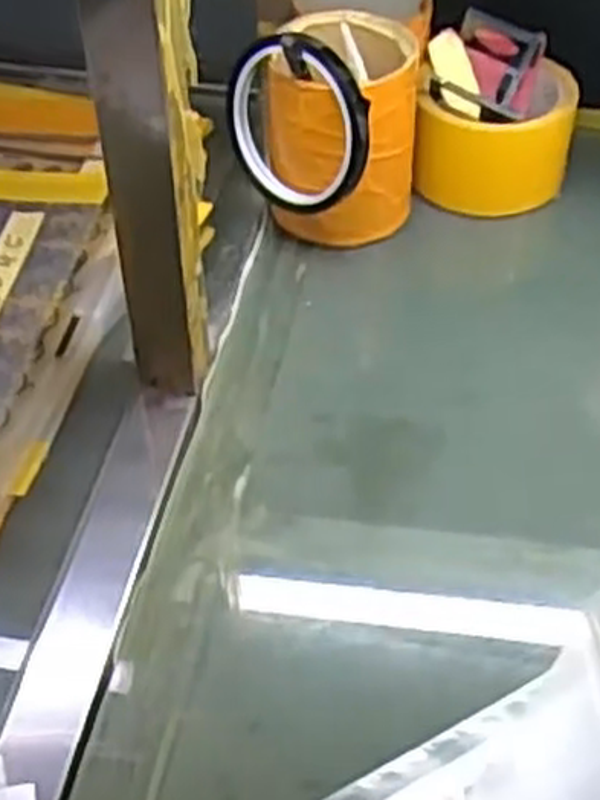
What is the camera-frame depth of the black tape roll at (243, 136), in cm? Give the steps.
Edge pixels: (297, 31), (297, 212)
True size parallel to the image plane: about 9.4 cm
Size in the image = 212 - 31 = 181 px
Focal length: about 1100 px
Distance = focal length * true size / size in the image = 1100 * 9.4 / 181 = 57.1 cm
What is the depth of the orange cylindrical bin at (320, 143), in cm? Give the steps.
Edge pixels: (341, 10), (341, 248)
True size parallel to the image plane: about 13.2 cm
Size in the image = 248 - 10 = 238 px
Distance = focal length * true size / size in the image = 1100 * 13.2 / 238 = 61.0 cm
